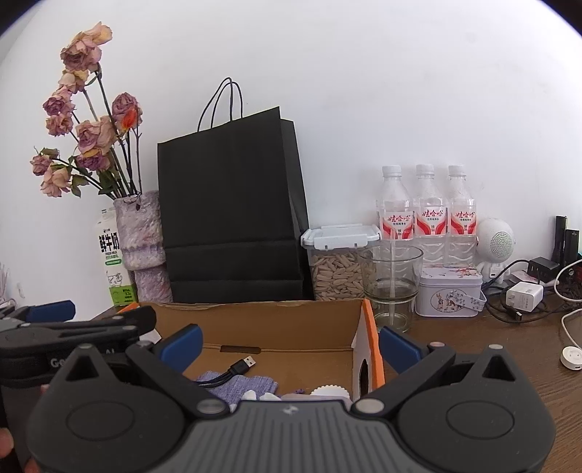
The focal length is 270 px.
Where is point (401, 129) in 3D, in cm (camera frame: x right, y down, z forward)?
(19.8, -24.1, 41.7)

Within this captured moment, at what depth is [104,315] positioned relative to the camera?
50.1 cm

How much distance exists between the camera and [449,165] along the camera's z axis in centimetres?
41.3

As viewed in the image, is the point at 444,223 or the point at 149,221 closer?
the point at 444,223

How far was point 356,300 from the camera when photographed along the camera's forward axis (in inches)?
11.70

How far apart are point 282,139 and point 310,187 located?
142 mm

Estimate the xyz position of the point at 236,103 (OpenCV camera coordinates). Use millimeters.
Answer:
(-111, -317, 462)

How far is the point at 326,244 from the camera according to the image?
0.389 m

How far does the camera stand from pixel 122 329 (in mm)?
131

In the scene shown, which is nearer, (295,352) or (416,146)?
(295,352)

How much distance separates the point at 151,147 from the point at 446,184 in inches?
24.58

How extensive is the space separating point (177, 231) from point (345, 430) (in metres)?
0.465

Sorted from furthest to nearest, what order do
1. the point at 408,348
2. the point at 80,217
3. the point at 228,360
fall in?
the point at 80,217, the point at 228,360, the point at 408,348

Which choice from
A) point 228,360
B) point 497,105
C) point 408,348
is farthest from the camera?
point 497,105

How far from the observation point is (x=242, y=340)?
13.47 inches

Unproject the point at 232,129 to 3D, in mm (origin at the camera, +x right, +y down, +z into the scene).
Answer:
(-93, -210, 382)

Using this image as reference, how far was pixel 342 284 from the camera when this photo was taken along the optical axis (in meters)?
0.409

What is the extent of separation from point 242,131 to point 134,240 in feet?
0.947

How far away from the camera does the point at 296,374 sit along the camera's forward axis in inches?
11.25

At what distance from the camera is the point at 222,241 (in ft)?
1.420

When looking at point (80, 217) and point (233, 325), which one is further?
point (80, 217)

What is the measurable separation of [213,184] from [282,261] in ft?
0.551

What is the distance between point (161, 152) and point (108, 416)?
0.493m
